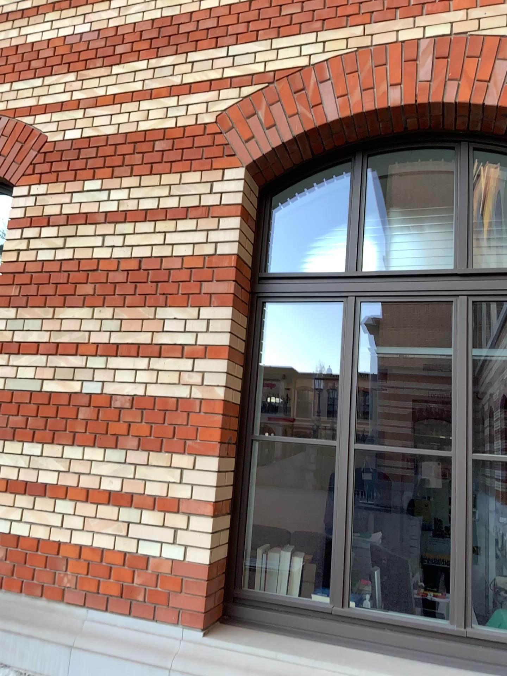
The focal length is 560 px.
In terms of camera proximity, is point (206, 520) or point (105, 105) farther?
point (105, 105)

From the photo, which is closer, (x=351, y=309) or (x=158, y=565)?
(x=158, y=565)

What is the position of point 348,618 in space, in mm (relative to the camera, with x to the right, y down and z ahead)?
(451, 1348, 2635)

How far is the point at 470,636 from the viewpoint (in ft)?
8.18

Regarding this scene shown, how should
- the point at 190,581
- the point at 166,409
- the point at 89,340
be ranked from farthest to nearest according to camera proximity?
the point at 89,340, the point at 166,409, the point at 190,581

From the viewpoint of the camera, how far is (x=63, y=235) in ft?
11.1

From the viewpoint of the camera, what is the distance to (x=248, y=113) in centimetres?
314

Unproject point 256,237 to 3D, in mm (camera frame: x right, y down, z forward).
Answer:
(20, -528, 3182)

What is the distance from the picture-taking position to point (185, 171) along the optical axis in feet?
10.5

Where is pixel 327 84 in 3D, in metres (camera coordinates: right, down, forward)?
(0.40, -1.33, 3.03)

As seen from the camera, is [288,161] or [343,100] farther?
[288,161]

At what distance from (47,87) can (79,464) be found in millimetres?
2454

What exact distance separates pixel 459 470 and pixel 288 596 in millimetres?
1183

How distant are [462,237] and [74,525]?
250 cm

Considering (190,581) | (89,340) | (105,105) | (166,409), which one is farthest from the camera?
(105,105)

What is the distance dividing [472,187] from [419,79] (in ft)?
2.02

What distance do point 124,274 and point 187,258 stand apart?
395 mm

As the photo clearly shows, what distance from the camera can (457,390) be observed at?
2.72 meters

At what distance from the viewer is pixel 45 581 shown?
291cm

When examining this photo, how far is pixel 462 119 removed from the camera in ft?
9.37

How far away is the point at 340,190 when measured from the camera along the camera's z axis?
375 centimetres

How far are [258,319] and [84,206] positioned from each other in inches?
49.4

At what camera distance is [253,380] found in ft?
10.6
